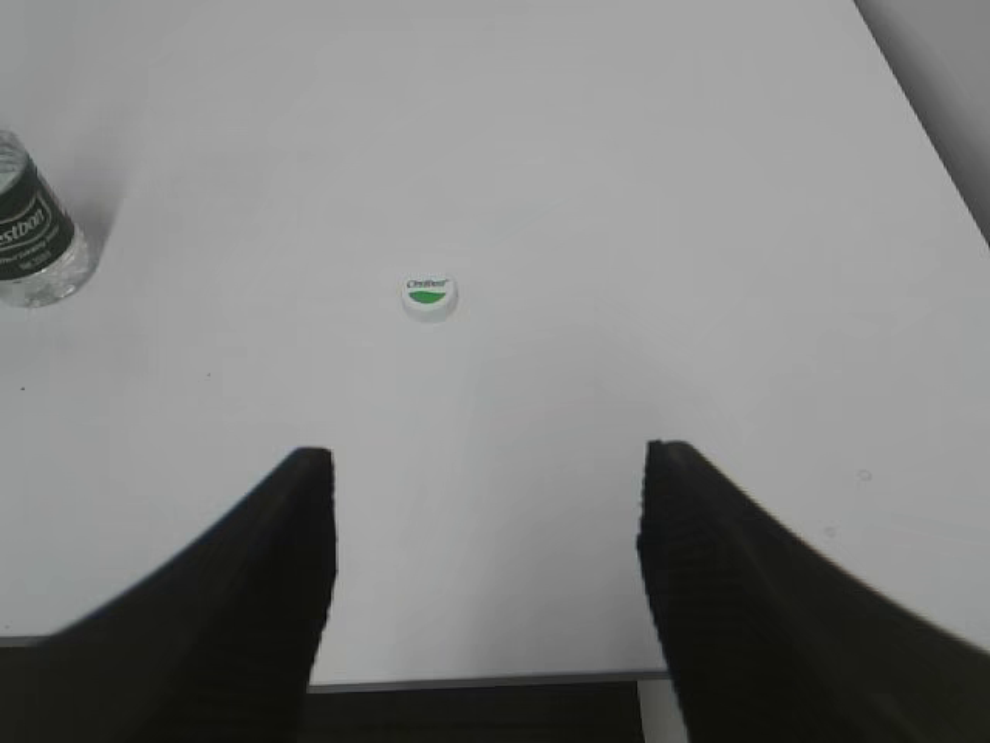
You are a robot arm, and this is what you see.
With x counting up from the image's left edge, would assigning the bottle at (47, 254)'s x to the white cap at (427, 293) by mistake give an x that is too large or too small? too small
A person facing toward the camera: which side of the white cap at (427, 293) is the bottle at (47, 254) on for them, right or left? right
